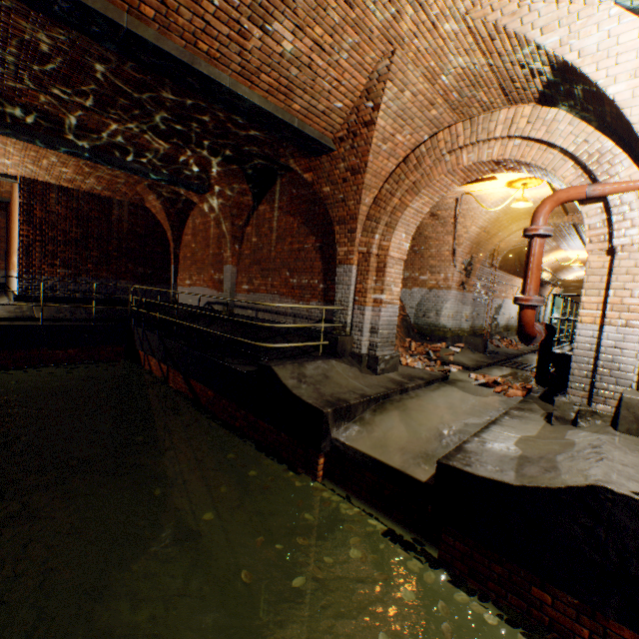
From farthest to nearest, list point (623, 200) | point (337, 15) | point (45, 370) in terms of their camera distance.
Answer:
1. point (45, 370)
2. point (623, 200)
3. point (337, 15)

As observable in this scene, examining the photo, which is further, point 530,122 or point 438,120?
point 438,120

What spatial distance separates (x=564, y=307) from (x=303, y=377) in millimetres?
31912

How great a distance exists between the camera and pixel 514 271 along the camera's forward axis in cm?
1505

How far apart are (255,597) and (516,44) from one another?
9.22m

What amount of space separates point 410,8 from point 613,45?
83.9 inches

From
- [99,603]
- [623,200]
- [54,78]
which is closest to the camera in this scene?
[623,200]

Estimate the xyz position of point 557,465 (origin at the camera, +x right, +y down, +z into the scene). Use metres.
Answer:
(2.32, 1.43, 3.12)

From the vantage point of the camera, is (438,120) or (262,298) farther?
(262,298)

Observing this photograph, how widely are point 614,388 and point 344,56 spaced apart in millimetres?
5552

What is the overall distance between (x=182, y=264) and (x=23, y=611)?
10814mm

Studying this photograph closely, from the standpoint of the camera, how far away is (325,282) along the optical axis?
25.3 ft

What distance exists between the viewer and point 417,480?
378 centimetres

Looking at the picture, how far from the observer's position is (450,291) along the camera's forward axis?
10758 millimetres

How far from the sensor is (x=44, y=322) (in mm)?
9469

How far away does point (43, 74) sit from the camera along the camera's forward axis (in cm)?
529

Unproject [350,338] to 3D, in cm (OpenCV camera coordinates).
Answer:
(68, 42, 695)

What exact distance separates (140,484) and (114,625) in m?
3.75

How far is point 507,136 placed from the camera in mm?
4941

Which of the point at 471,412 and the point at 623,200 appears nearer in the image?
the point at 623,200

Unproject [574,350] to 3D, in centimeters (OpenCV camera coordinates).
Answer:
(358, 44, 449)

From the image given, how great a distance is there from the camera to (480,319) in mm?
13312

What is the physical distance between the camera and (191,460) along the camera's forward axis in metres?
7.70
